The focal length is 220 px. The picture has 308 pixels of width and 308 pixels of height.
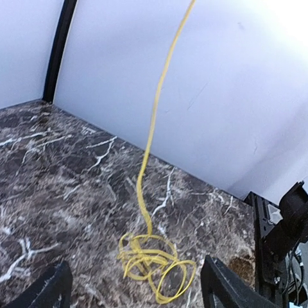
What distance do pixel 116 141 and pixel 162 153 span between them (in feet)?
0.489

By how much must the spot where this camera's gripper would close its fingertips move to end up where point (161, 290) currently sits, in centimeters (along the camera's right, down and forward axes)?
(2.1, 12.9, 16.6)

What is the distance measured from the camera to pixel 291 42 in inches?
16.76

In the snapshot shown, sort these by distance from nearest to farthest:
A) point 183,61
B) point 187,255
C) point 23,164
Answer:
1. point 187,255
2. point 23,164
3. point 183,61

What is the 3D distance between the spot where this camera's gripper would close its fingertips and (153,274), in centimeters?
21.7

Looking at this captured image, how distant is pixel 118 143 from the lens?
559 mm

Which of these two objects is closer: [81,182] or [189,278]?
[189,278]

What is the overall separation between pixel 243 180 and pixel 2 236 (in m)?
0.585

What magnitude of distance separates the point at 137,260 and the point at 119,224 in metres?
0.068

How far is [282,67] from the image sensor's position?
0.457 meters

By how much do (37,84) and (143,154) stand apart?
425mm

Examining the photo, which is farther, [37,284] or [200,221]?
[200,221]

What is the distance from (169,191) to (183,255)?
0.526 feet

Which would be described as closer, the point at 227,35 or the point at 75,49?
the point at 227,35

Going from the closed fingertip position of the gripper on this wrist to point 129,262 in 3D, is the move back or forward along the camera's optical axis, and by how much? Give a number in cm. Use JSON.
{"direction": "forward", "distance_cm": 18.8}

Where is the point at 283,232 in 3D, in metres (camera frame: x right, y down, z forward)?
(0.252, 0.147, 0.357)

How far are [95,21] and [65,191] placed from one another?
0.512 meters

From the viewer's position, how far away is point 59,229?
0.281 metres

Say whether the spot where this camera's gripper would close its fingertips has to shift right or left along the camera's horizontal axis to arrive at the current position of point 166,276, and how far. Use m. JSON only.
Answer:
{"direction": "right", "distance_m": 0.028}

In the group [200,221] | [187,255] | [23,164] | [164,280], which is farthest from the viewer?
[200,221]

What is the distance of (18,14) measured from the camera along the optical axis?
0.412 metres

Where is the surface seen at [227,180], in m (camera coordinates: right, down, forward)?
(0.214, 0.076, 0.608)

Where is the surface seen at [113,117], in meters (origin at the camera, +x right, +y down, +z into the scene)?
(-0.123, -0.111, 0.656)

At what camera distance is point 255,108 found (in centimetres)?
51.8

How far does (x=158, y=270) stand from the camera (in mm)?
285

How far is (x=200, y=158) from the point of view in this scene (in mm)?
614

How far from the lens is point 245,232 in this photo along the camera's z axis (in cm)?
42.7
